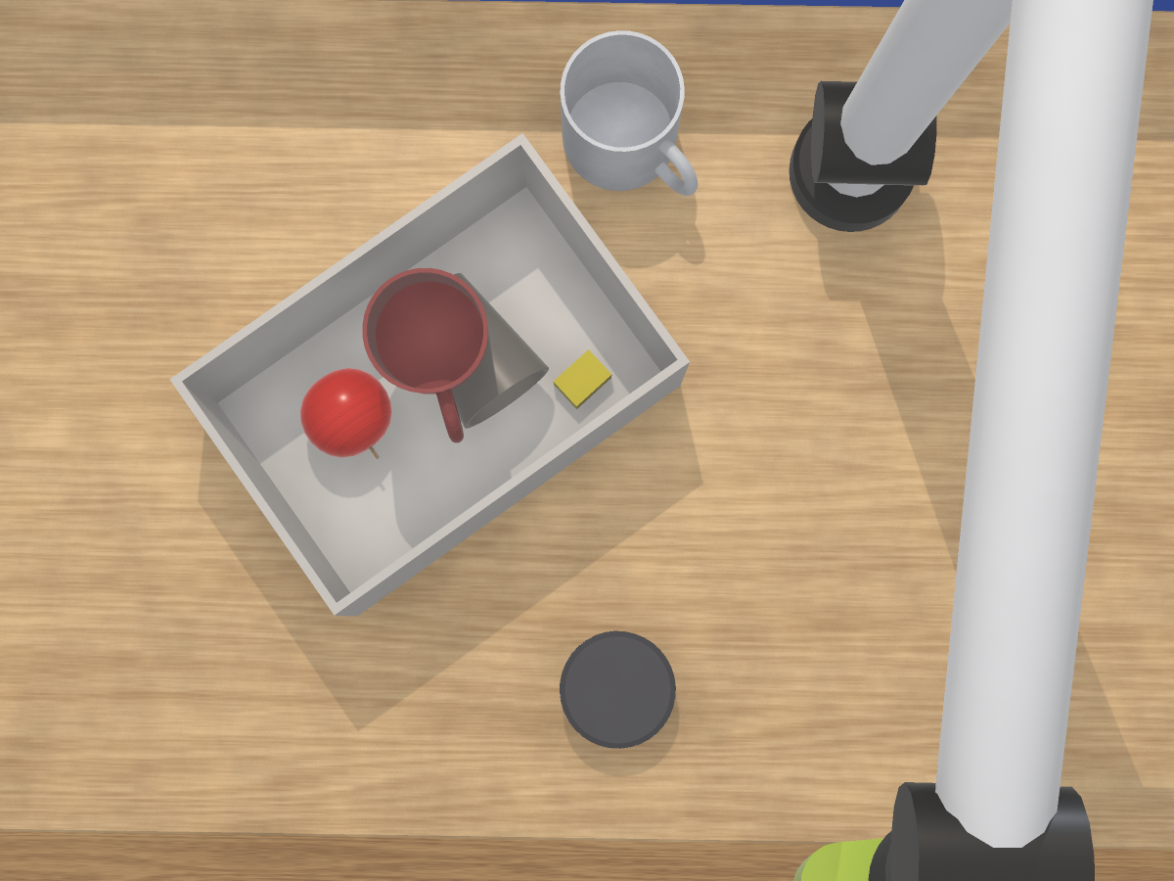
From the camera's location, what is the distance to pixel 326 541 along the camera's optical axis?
1305 mm

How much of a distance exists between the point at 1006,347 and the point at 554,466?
1.855 ft

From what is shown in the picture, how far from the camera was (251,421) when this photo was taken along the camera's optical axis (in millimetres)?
1315

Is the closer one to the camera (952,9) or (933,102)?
(952,9)

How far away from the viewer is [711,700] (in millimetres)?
1296

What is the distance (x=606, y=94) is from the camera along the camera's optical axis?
134.1 centimetres

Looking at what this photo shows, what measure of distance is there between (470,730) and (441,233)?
0.372m

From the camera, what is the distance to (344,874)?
2.207 metres

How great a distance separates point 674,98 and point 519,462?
0.295 m

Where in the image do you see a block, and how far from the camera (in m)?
(582, 379), 1.300 m

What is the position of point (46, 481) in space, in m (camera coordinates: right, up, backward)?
(-0.409, -0.031, -1.313)

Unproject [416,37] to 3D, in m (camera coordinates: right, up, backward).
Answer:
(-0.133, 0.314, -1.350)

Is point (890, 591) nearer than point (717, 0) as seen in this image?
Yes

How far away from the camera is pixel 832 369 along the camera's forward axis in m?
1.323

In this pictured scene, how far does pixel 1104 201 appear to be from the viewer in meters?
0.696

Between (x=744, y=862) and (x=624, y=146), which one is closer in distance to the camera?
(x=624, y=146)

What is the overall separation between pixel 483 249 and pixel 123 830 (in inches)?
20.14

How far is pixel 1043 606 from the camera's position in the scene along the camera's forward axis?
29.12 inches
